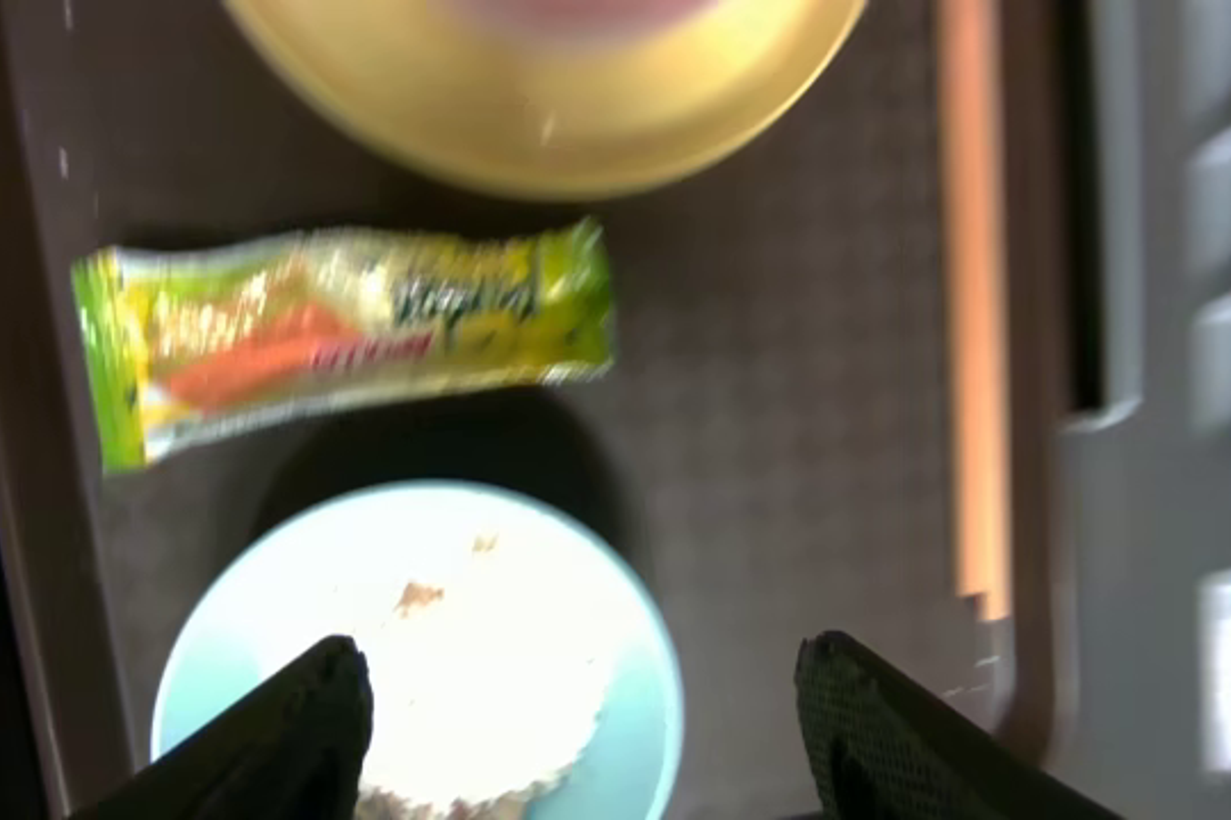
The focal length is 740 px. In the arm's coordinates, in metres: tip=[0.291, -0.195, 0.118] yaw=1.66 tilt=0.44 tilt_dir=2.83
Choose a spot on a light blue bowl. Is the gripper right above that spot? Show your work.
Light blue bowl: pixel (322, 566)
Going straight down, the gripper lands at: (501, 512)
Offset right in the picture ≈ -0.048 m
Offset up in the picture ≈ -0.015 m
Picture right, in the arm's axes = (cos(yaw), sin(yaw)) = (cos(1.66), sin(1.66)) = (-0.089, 0.996)
Picture up, in the arm's axes = (-sin(yaw), cos(yaw)) = (-0.996, -0.089)
Move = offset right × picture right + offset up × picture up = -0.048 × (-0.089, 0.996) + (-0.015) × (-0.996, -0.089) = (0.019, -0.046) m
New position = tip + move = (0.291, -0.195) + (0.019, -0.046) = (0.310, -0.241) m
Length of the move = √(0.019² + (-0.046)²) = 0.050 m
Lined up (within 0.02 m)? 0.050 ≥ 0.02, so no
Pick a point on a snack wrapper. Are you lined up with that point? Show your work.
Snack wrapper: pixel (245, 338)
Going straight down, the gripper lands at: (501, 512)
Offset right in the picture ≈ -0.067 m
Offset up in the picture ≈ 0.046 m
Picture right, in the arm's axes = (cos(yaw), sin(yaw)) = (cos(1.66), sin(1.66)) = (-0.089, 0.996)
Picture up, in the arm's axes = (-sin(yaw), cos(yaw)) = (-0.996, -0.089)
Move = offset right × picture right + offset up × picture up = -0.067 × (-0.089, 0.996) + 0.046 × (-0.996, -0.089) = (-0.040, -0.071) m
New position = tip + move = (0.291, -0.195) + (-0.040, -0.071) = (0.251, -0.266) m
Length of the move = √((-0.040)² + (-0.071)²) = 0.081 m
Lined up (within 0.02 m)? 0.081 ≥ 0.02, so no
